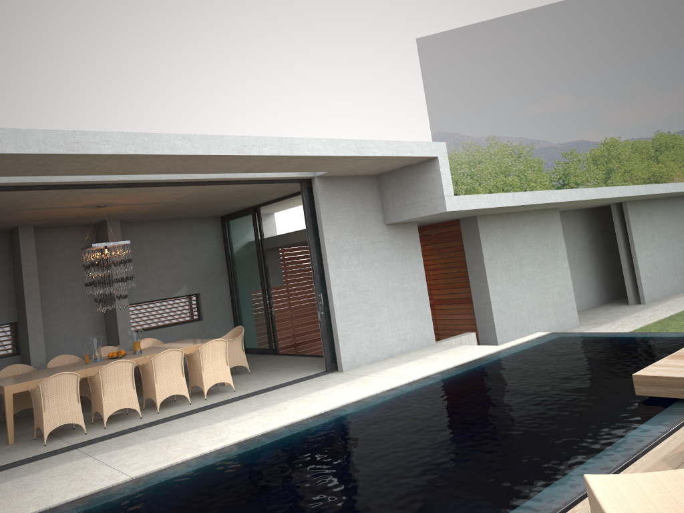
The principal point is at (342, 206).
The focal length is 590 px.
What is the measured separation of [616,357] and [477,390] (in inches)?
84.2

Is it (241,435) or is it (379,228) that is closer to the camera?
(241,435)

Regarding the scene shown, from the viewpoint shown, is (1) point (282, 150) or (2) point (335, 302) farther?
(2) point (335, 302)

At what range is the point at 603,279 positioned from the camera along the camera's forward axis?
18484mm

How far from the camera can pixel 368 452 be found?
18.0ft

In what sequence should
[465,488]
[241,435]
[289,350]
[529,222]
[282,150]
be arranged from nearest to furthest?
[465,488] → [241,435] → [282,150] → [529,222] → [289,350]

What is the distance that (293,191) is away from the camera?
11465 mm

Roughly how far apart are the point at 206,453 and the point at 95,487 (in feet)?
3.64

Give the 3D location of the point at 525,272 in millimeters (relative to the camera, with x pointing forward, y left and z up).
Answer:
(13355, -4148, -1476)

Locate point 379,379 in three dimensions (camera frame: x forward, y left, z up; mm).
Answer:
(8706, -557, -2539)

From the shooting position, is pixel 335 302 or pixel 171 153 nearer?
pixel 171 153

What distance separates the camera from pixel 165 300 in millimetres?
13083

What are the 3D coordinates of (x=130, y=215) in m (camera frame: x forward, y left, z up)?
(11.52, 4.13, -0.17)

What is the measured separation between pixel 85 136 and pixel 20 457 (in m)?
4.00

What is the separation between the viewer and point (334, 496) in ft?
15.0

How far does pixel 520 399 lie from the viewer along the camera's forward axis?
6565mm

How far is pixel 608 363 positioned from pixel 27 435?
312 inches

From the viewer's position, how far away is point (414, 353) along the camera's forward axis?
34.3 feet

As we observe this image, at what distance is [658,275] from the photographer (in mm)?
17620

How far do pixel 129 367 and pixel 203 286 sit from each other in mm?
5305

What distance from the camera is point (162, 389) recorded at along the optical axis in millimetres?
8517

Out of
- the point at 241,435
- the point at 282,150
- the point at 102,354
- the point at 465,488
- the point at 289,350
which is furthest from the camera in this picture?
the point at 289,350

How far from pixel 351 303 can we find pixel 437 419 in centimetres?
390
